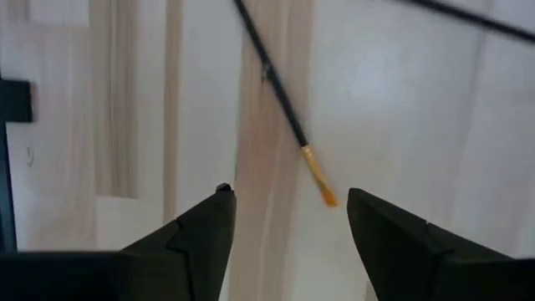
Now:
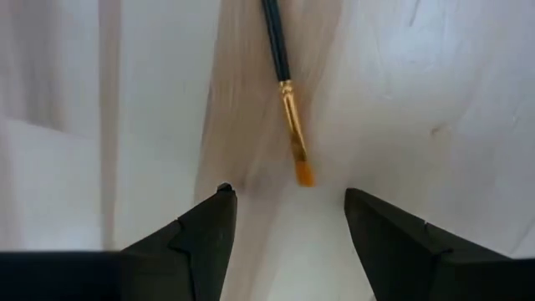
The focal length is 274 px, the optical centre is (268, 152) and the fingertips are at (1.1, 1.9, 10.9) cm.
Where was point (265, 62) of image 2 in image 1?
[286, 135]
